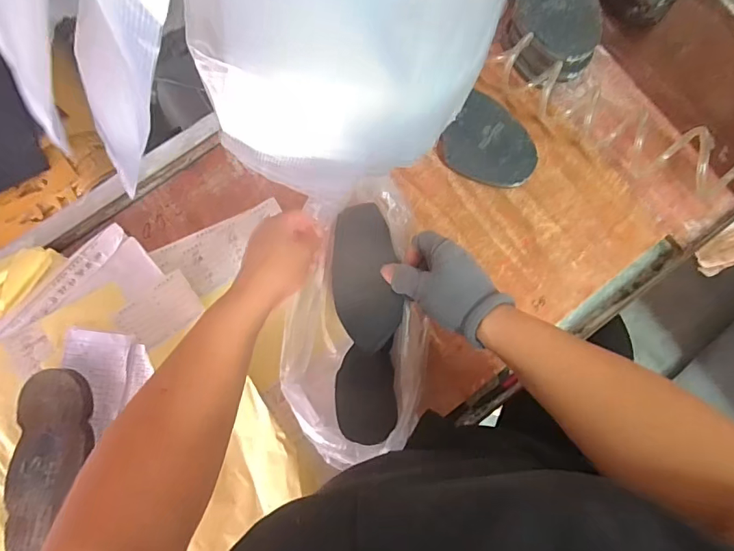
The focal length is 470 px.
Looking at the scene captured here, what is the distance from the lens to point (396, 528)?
0.707ft

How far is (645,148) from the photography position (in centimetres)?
65.1

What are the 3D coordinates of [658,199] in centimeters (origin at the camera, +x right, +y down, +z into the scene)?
(37.9, -9.9, 61.2)

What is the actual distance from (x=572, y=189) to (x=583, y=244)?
75 mm

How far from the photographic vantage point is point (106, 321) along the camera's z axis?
0.583 m

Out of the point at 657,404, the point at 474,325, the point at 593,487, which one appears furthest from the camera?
the point at 474,325

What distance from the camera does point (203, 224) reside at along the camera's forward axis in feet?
2.014

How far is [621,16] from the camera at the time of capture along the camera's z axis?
63.0 cm

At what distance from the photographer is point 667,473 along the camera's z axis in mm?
280

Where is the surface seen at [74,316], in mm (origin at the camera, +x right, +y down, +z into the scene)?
(-364, 51, 586)

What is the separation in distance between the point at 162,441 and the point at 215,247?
34.6cm

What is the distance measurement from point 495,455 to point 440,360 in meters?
0.181

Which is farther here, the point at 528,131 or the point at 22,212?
the point at 22,212

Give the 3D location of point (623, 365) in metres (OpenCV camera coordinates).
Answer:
(0.177, 0.062, 0.324)

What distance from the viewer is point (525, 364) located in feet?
1.147

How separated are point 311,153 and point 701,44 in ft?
2.203

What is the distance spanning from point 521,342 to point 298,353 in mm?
242

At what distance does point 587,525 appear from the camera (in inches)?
7.88

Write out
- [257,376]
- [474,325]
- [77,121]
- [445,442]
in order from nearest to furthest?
[474,325] < [445,442] < [257,376] < [77,121]

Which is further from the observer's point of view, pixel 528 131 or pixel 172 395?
pixel 528 131

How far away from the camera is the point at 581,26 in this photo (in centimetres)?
57.5

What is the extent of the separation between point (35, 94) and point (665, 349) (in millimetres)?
1667

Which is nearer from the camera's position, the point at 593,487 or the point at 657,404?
the point at 593,487
